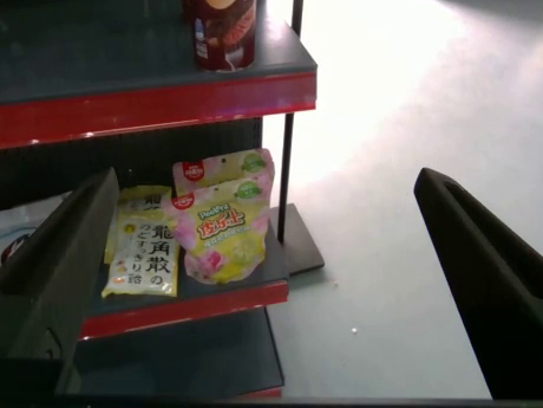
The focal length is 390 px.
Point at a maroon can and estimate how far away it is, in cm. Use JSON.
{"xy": [224, 0], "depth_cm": 35.4}
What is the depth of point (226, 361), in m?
1.03
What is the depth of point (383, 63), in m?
2.49
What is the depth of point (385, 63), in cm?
249.1
